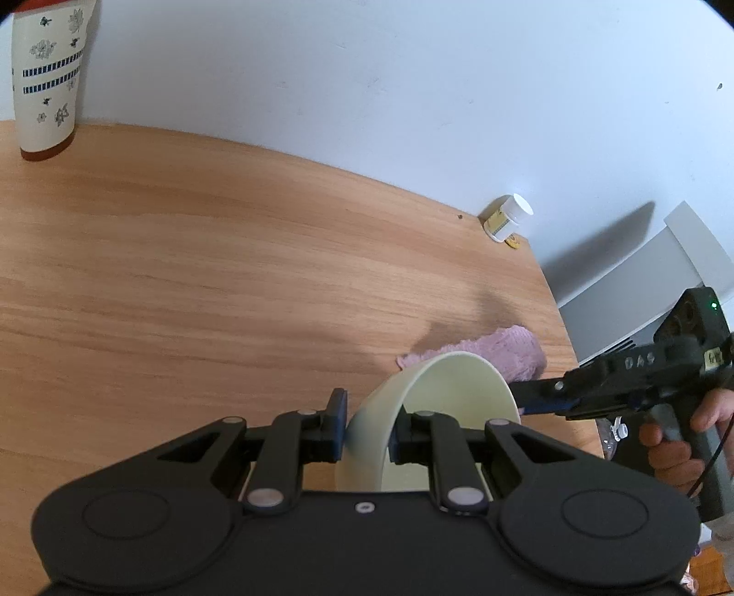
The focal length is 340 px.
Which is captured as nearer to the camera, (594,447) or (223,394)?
(223,394)

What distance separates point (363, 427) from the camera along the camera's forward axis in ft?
0.364

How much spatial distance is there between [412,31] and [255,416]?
349 mm

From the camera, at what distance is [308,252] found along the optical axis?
293 millimetres

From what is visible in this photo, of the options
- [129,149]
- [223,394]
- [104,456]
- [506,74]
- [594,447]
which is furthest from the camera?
[594,447]

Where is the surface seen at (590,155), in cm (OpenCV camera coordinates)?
(32.3, -22.2, 38.6)

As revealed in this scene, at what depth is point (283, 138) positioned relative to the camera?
334 mm

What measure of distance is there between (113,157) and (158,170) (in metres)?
0.055

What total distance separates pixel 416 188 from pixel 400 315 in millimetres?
203

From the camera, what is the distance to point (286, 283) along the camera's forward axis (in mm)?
266

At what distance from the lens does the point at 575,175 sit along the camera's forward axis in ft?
1.376

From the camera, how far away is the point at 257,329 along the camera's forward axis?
0.769 feet

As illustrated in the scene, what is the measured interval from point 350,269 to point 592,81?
0.378 meters

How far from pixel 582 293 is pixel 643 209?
22.3cm

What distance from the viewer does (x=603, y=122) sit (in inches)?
13.13

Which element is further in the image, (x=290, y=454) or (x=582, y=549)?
(x=290, y=454)

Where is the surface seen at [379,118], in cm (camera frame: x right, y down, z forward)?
(1.3, -20.4, 33.0)

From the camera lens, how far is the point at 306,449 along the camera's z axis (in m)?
0.092

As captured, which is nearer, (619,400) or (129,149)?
(619,400)

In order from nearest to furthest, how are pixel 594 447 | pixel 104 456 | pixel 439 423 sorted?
1. pixel 439 423
2. pixel 104 456
3. pixel 594 447

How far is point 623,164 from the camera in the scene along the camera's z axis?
397 millimetres

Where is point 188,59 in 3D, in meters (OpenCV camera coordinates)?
(-0.169, -0.234, 0.227)
